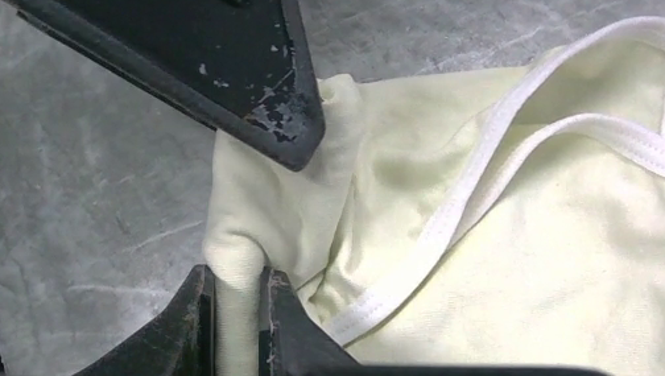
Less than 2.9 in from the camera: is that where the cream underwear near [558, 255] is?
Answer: Nope
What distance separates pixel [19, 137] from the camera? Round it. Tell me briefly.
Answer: 8 in from the camera.
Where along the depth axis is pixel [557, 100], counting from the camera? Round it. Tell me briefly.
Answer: Maybe 6 in.
